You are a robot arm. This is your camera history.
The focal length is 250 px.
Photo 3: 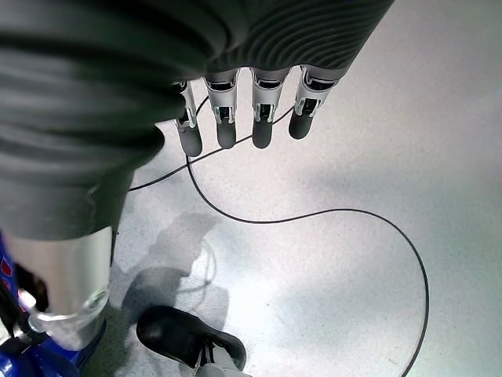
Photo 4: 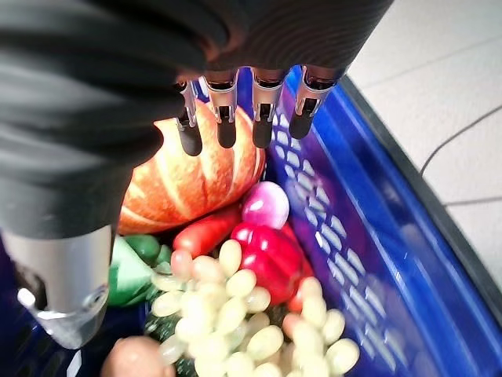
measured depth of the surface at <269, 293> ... 22.6 cm
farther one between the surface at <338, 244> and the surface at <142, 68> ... the surface at <338, 244>
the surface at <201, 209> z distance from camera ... 23.4 cm
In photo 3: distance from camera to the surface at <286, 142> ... 60.0 cm
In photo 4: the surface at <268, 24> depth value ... 6.7 cm
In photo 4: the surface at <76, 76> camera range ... 4.1 cm
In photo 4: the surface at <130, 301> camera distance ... 24.3 cm
